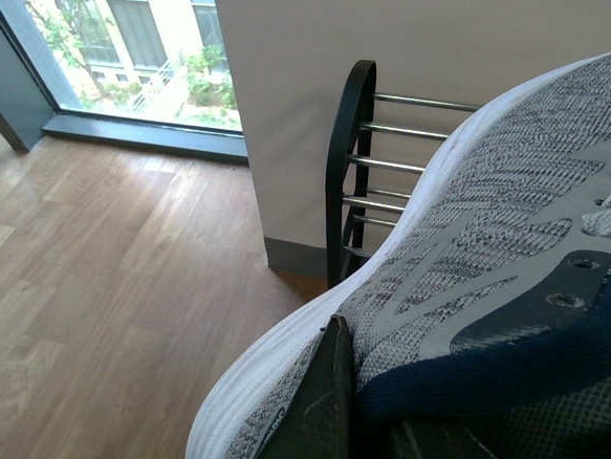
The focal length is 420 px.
Is the distance from the camera to the point at (196, 231) smaller than the distance from the camera to the point at (67, 68)? Return JSON.
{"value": true}
What's farther from the viewpoint: the point at (446, 354) or the point at (21, 307)? Return JSON.
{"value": "point at (21, 307)"}
Find the distance between the point at (522, 340) and the point at (252, 224). Use mm. Return JSON.
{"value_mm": 1001}
Need depth of the point at (255, 71) from the camera. Use mm. Return JSON.
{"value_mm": 555}
Depth of the point at (252, 224) from the viewer in mm? Return JSON.
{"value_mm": 1050}
In three-dimensional space, how far apart are the point at (446, 354) and the point at (21, 307) in mm? Return JSON.
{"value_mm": 1125}
The point at (196, 231) to the point at (67, 68), how far in mm? Return JSON.
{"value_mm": 669}
Has the point at (522, 340) got more than 50 mm of space between it and the camera? Return JSON.
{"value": true}
